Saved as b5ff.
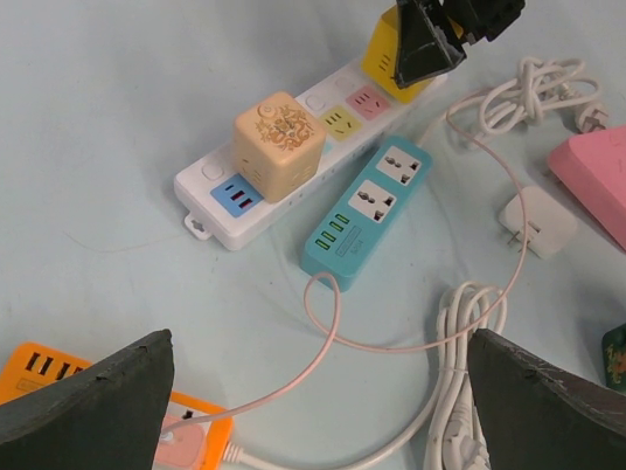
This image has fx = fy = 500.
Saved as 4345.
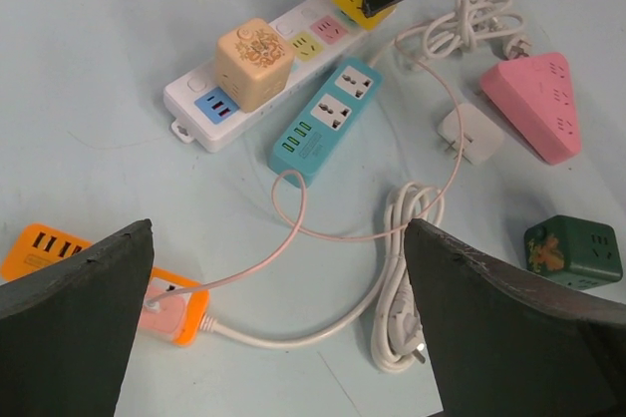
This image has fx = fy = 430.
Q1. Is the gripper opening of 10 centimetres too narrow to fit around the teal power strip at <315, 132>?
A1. No

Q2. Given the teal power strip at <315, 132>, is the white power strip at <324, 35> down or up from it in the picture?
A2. up

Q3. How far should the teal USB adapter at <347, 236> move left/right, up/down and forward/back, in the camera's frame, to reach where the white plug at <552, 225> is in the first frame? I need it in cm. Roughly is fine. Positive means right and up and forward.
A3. 20, 2, 6

